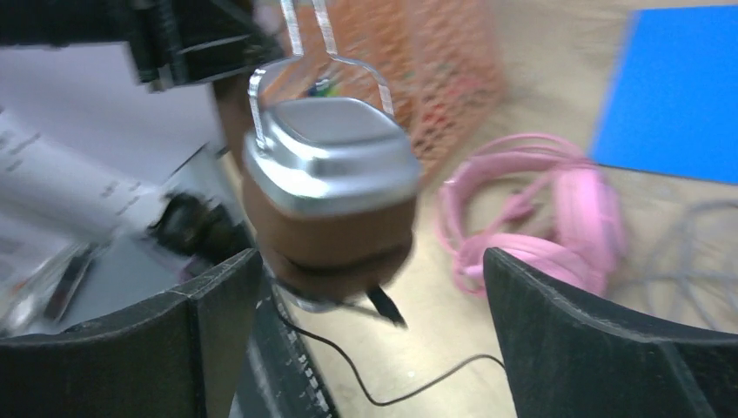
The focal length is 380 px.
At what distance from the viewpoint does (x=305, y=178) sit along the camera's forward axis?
0.14 meters

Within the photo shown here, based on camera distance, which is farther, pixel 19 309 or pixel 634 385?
pixel 19 309

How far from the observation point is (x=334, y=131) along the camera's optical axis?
0.14 m

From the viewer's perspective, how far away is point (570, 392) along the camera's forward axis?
8.3 centimetres

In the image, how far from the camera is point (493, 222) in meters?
0.46

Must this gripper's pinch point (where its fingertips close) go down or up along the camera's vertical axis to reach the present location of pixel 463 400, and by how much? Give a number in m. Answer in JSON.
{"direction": "down", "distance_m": 0.178}

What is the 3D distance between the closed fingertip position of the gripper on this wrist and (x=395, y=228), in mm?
15

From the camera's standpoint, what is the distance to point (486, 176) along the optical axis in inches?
18.66

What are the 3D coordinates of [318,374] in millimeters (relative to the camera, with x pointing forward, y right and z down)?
(473, -73, 199)

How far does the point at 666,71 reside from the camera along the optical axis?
44.1cm

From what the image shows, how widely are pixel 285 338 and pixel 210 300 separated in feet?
1.46

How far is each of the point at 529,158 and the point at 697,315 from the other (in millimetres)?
213

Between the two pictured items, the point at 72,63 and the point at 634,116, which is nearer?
the point at 634,116

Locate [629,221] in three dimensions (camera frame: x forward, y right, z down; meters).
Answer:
(0.397, 0.269, 0.007)

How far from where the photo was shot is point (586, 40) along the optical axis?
20.43 inches

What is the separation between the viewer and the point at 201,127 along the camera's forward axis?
0.79 m

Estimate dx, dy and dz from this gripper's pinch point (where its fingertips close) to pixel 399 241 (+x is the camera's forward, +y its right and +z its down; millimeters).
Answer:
(14, 12, -4)

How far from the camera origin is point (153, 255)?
0.72 metres

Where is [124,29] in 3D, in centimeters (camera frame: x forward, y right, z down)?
(20.4, -13.7, -10.2)

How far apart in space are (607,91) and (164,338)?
0.55 metres

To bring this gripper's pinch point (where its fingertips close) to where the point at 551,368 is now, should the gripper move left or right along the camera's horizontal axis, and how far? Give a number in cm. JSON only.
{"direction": "right", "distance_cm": 4.5}

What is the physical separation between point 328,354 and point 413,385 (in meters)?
0.12

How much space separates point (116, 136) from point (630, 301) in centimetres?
85.5

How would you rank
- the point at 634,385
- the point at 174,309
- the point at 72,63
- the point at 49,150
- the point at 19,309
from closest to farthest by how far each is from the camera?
1. the point at 634,385
2. the point at 174,309
3. the point at 49,150
4. the point at 72,63
5. the point at 19,309

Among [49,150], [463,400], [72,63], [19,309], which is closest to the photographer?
[463,400]

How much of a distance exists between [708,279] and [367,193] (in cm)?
38.0

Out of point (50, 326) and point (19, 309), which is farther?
point (19, 309)
